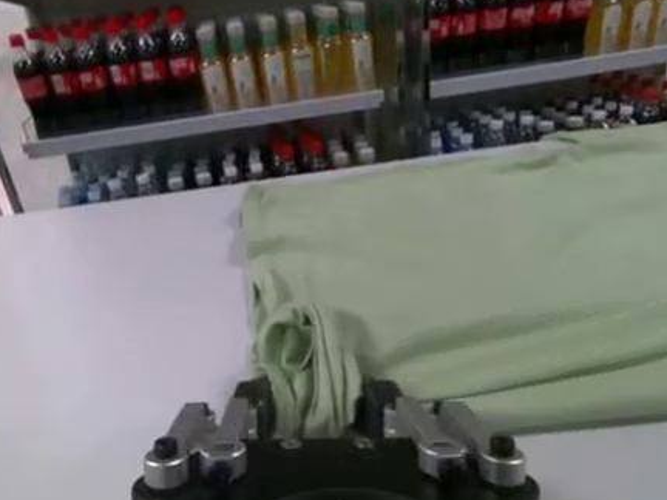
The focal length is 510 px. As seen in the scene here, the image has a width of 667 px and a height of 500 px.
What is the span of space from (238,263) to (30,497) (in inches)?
6.65

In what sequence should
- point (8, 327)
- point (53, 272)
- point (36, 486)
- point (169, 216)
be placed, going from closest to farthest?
point (36, 486) < point (8, 327) < point (53, 272) < point (169, 216)

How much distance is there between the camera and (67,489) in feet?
0.58

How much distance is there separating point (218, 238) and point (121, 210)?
118 mm

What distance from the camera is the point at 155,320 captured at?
26.9 cm

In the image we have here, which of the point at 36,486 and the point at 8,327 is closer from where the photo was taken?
the point at 36,486

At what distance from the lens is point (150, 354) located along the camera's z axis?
24.3 centimetres

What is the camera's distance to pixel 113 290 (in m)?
0.30

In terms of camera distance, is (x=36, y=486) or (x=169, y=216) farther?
(x=169, y=216)

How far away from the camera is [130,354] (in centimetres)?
24.4

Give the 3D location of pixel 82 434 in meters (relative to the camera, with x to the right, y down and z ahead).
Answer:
(-0.105, 0.077, 0.201)

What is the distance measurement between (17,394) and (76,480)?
71 mm

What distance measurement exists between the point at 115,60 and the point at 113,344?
0.80m

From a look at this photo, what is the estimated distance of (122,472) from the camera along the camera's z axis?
18.3cm

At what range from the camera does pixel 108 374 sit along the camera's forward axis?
233 millimetres

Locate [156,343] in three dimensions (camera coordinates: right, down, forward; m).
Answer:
(-0.090, 0.048, 0.251)

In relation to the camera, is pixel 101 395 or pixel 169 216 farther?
pixel 169 216

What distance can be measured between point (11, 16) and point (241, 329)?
4.057ft

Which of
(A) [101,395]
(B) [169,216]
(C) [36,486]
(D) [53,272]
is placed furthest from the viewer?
(B) [169,216]

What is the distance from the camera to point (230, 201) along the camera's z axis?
1.296 feet

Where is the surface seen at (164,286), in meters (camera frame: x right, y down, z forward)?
(-0.102, 0.022, 0.298)

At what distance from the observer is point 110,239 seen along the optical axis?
0.36 meters

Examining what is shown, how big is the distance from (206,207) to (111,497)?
0.826 ft
